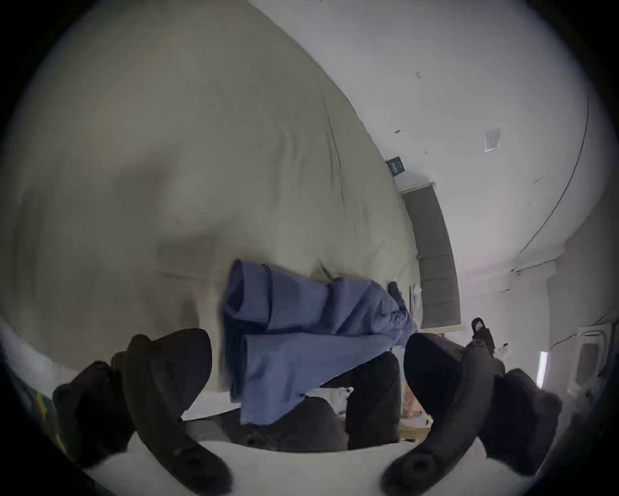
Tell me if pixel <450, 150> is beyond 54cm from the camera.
Yep
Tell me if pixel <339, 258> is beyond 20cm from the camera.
Yep
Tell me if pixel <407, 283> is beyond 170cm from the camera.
Nope
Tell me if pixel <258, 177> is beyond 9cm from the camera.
Yep
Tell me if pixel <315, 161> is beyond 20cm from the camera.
Yep
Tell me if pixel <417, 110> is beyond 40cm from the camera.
Yep
